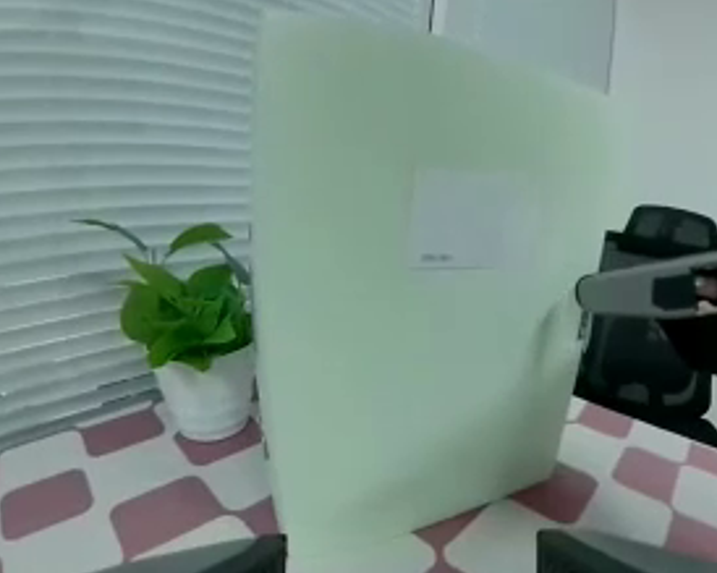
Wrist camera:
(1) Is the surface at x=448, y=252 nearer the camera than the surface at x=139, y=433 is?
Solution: yes
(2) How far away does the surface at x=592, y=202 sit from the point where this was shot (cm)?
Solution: 24.6
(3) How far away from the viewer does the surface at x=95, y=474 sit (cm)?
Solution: 31.4
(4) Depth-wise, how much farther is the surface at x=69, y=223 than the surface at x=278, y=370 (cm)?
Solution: 17.3
